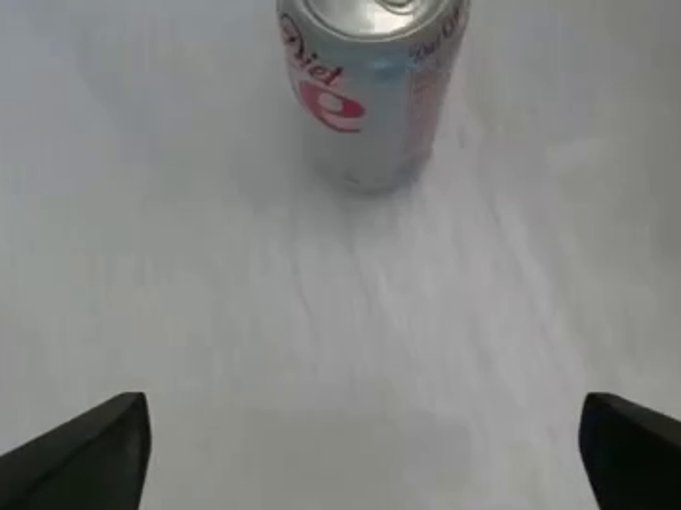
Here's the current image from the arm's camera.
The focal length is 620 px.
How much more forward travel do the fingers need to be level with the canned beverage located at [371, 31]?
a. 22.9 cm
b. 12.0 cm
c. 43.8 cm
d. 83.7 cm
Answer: b
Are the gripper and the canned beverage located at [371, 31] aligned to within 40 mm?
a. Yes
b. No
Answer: b
